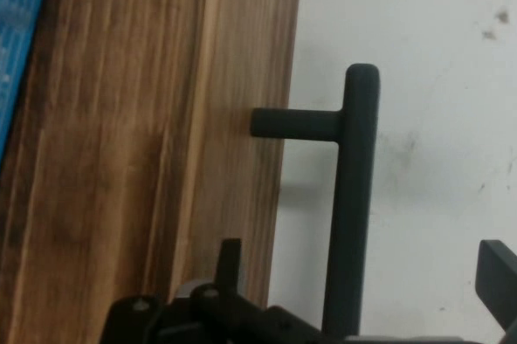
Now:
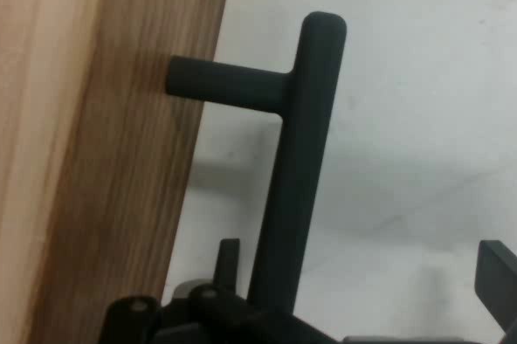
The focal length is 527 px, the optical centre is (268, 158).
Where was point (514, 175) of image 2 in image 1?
out of view
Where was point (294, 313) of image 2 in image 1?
out of view
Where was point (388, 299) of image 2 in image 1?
out of view
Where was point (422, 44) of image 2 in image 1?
out of view
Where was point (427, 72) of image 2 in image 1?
out of view
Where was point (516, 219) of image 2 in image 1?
out of view
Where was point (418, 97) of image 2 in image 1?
out of view
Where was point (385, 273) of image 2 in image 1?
out of view
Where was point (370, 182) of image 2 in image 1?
out of view
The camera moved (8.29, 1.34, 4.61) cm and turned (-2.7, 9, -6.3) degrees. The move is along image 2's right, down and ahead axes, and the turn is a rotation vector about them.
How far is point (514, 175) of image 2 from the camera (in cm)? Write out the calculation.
Same point in image 1: out of view, so can't triangulate
Depth by eye ≈ 23.0 cm
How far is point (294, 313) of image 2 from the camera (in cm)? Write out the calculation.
Same point in image 1: out of view, so can't triangulate
Depth by eye ≈ 23.5 cm
